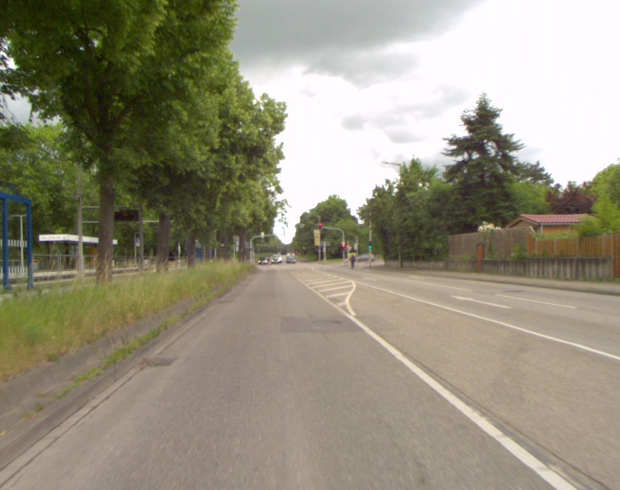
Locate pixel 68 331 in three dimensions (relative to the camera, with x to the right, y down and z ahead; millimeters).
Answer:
(-3662, 1294, 7534)

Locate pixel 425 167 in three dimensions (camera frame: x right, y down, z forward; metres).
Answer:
(11.01, -7.53, 52.75)

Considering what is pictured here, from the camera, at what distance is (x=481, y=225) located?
1640 inches

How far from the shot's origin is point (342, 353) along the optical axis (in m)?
8.82

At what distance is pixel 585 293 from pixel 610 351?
1134 centimetres

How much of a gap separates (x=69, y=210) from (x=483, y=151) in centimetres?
3496

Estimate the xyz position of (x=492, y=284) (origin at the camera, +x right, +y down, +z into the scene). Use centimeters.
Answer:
(842, 186, 2520)

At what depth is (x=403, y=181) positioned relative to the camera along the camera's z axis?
166 feet

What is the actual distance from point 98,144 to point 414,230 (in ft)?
127

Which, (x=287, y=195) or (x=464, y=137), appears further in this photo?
(x=287, y=195)

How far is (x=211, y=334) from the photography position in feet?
37.1

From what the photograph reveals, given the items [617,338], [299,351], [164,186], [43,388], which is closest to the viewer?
[43,388]

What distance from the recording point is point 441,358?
27.2 feet

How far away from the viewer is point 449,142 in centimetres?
4212

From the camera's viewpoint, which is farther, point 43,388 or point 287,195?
point 287,195

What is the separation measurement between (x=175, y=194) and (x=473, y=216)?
26.0 meters

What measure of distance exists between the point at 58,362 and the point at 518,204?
139ft

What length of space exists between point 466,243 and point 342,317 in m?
27.6

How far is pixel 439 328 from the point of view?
450 inches

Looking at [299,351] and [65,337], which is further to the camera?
[299,351]

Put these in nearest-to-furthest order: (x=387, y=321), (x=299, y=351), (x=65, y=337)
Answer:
(x=65, y=337) → (x=299, y=351) → (x=387, y=321)

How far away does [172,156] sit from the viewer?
14.7m

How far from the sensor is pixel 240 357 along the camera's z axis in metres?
8.77
